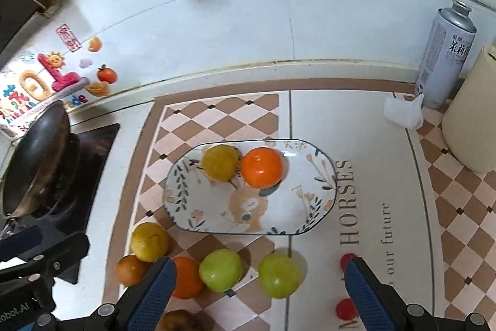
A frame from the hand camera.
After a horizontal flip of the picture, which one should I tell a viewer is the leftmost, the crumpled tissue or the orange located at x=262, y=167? the crumpled tissue
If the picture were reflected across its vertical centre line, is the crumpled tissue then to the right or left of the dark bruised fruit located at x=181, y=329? left
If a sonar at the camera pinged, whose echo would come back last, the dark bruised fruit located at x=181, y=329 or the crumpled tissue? the crumpled tissue
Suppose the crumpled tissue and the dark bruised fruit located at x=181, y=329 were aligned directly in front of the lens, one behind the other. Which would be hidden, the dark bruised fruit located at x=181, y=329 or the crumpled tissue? the crumpled tissue
